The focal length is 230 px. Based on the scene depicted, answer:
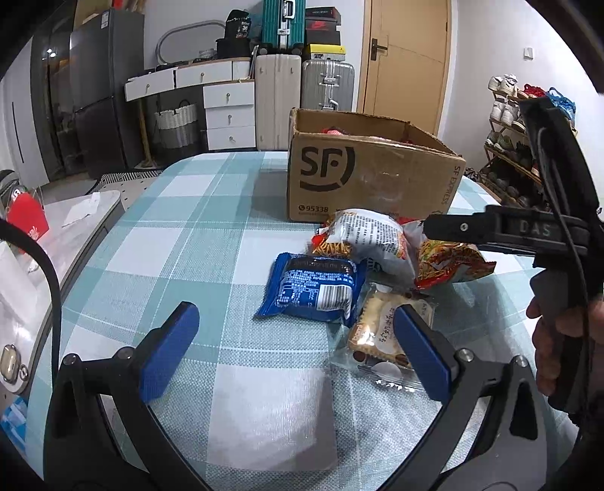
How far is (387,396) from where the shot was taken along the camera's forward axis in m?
0.137

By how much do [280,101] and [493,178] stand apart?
1.998 metres

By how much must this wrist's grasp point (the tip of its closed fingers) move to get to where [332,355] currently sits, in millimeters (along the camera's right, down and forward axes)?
(28, 57, 36)

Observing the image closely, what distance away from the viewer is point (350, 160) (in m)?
0.240

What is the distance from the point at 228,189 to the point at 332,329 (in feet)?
0.918

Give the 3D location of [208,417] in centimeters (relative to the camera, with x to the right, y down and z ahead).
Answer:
(-6.4, 12.9, 12.3)

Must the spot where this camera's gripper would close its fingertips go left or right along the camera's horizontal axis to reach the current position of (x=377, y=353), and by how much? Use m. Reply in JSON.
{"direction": "right", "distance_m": 0.058}

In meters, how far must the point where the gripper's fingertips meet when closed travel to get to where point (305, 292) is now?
0.054

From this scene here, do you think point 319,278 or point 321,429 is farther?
point 319,278

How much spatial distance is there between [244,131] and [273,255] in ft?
5.921

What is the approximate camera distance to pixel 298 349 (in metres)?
0.172

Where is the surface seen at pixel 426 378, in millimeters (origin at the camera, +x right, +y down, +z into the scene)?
(50, 54, 69)

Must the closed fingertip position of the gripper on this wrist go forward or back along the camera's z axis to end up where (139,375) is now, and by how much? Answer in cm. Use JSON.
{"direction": "back", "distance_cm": 7.9}

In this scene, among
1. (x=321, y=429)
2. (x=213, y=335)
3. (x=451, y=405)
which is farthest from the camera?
(x=213, y=335)

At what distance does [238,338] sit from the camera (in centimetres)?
17.5

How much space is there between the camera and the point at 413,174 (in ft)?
0.810

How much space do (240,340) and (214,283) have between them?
2.74 inches

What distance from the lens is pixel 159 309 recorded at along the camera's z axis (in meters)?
0.185

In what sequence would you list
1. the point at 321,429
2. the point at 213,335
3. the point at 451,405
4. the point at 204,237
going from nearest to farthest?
the point at 451,405
the point at 321,429
the point at 213,335
the point at 204,237

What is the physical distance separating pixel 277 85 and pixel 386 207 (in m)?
1.674

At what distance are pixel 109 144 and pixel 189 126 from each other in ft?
2.681

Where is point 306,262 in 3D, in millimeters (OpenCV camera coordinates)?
(8, 20, 205)

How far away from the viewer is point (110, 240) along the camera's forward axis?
254mm

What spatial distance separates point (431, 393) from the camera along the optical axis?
6.2cm

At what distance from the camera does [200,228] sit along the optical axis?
11.23 inches

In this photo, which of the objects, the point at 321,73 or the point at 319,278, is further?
the point at 321,73
